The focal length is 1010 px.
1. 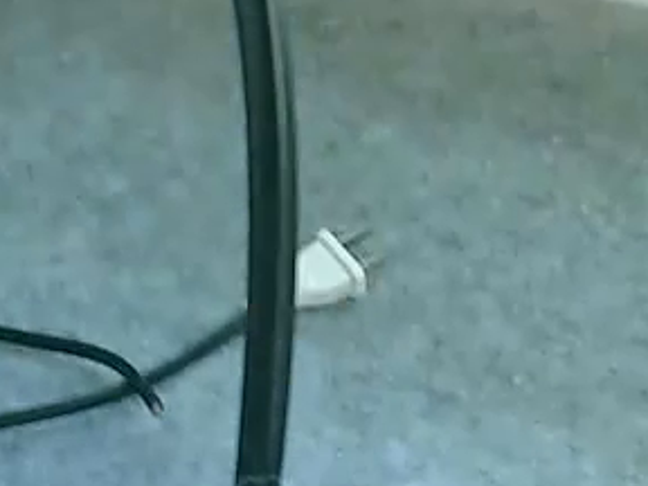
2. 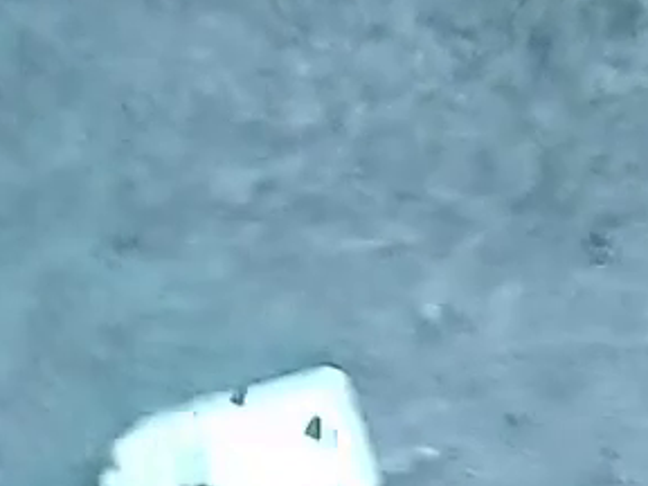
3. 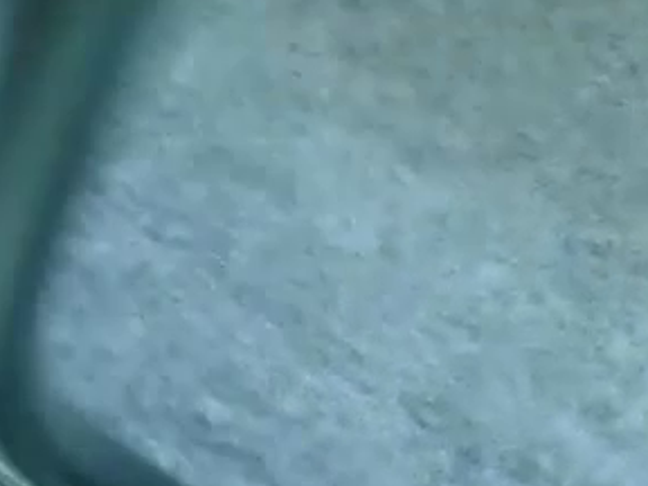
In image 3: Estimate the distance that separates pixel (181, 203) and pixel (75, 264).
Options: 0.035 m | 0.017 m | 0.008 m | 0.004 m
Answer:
0.035 m
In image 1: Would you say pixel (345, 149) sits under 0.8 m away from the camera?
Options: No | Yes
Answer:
Yes
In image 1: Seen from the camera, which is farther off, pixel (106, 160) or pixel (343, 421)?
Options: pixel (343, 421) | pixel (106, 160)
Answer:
pixel (106, 160)
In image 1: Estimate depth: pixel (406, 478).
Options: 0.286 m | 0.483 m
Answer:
0.286 m
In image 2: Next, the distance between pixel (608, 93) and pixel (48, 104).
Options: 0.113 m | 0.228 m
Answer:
0.113 m
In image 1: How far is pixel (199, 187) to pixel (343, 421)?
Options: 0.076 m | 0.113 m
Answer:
0.113 m
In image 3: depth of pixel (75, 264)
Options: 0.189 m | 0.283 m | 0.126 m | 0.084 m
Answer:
0.283 m
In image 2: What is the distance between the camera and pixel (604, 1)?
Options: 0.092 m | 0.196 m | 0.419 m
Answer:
0.196 m
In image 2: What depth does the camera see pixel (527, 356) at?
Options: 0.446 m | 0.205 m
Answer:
0.205 m
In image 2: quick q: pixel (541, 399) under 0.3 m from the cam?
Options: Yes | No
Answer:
Yes
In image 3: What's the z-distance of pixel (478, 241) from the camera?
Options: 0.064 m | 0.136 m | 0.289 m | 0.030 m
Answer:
0.289 m
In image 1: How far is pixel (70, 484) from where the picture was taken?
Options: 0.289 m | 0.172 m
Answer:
0.289 m
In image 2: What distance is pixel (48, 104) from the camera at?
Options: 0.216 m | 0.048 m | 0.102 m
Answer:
0.216 m
